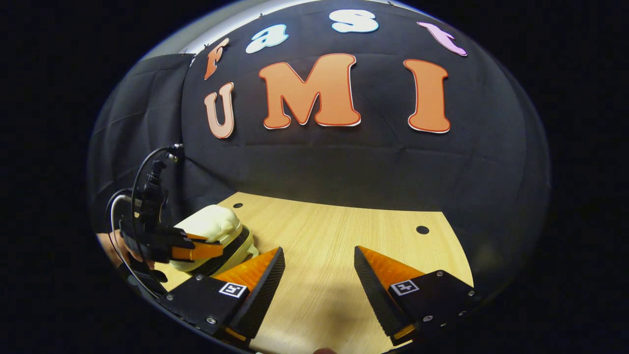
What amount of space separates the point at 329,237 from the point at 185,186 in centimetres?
104.2

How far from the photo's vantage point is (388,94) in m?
0.37

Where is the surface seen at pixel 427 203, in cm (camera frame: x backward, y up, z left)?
(-51.4, -9.8, -44.2)

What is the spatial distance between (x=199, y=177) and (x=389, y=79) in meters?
1.15

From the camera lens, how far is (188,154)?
2.520 feet

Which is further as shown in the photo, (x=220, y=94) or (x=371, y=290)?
(x=220, y=94)

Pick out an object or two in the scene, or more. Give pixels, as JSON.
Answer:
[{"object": "suitcase", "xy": [215, 231]}]

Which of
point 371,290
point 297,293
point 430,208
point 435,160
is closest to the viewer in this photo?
point 371,290

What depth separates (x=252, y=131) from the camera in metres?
0.59

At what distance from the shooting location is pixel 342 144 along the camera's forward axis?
0.51 meters

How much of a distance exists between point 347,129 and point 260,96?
363mm

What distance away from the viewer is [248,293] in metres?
0.07

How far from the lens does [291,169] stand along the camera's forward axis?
632 mm

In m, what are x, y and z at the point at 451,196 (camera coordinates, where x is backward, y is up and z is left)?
(-0.452, -0.064, -0.532)

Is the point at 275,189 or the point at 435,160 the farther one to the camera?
the point at 275,189

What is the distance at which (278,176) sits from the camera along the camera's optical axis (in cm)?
67.4

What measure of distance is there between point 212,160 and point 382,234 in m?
0.92

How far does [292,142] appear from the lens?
0.56 m
